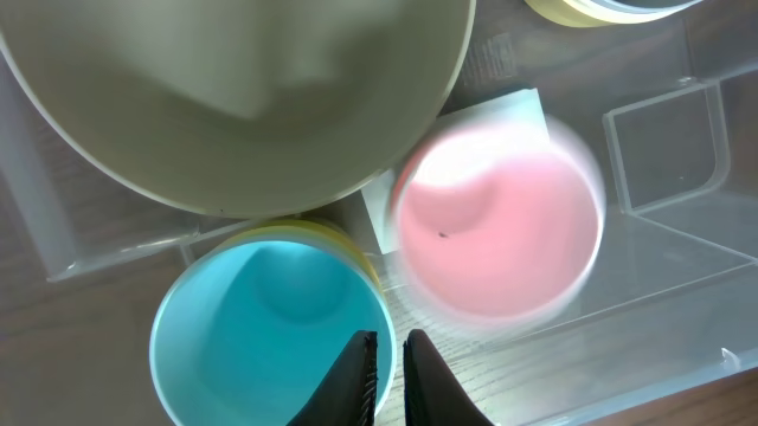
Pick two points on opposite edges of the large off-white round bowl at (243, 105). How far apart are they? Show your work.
Actual span ≈ 14.2 cm
Edge pixels: (38, 108), (438, 108)
Span in the image = 438 − 38 = 400 px
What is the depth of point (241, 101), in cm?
20.9
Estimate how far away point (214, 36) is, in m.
0.20
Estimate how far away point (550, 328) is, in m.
0.27
